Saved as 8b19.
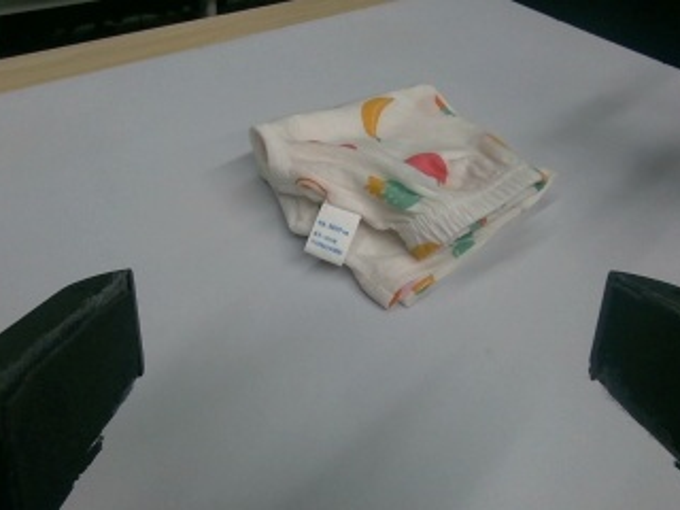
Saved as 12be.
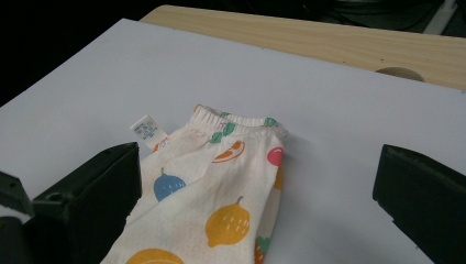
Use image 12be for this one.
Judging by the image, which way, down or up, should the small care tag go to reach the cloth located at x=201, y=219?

down

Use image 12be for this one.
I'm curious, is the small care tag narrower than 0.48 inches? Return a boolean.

false

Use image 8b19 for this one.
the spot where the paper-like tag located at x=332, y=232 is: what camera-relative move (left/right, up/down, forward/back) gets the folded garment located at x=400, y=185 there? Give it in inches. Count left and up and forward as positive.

[+1.3, -0.9, -0.1]

